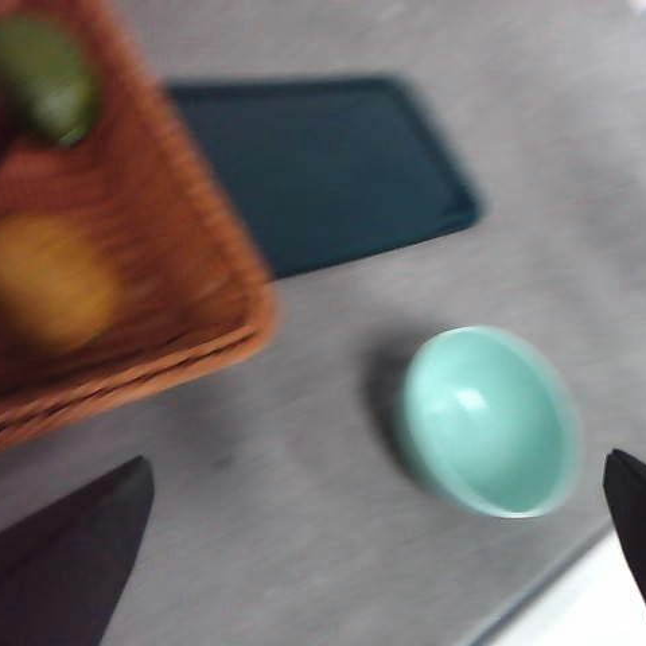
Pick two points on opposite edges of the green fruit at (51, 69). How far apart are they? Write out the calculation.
True size ≈ 4.9 cm
Edges: (9, 98), (82, 50)
Size in pixels = √((82 - 9)² + (98 - 50)²) = 87 px
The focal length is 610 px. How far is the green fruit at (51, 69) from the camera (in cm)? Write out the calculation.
Depth = focal length · true size / size in pixels = 610 · 4.9 / 87 = 34.4 cm
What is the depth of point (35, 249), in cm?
28.7
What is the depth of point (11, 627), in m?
0.083
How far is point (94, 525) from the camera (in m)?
0.101
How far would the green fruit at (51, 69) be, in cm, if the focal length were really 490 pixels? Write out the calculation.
Depth = focal length · true size / size in pixels = 490 · 4.9 / 87 = 27.6 cm
